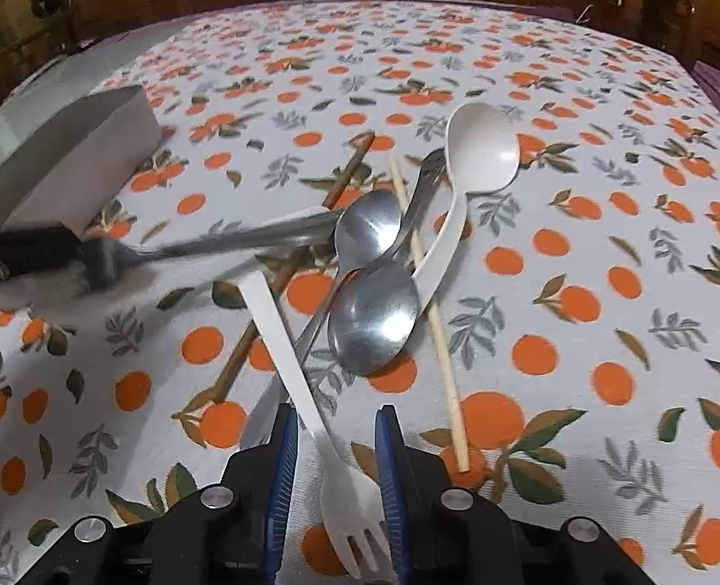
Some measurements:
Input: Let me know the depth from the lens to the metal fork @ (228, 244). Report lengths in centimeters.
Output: Close to 19.7cm.
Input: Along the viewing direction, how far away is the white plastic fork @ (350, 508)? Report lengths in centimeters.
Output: Around 13.4cm.
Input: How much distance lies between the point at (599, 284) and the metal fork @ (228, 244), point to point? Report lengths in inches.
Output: My estimate is 7.3in.
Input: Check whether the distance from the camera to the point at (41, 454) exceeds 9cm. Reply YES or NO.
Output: YES
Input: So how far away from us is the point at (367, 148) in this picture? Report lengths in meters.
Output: The point at (367, 148) sits about 0.272m away.
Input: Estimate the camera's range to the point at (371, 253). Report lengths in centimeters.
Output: Its depth is about 19.2cm.
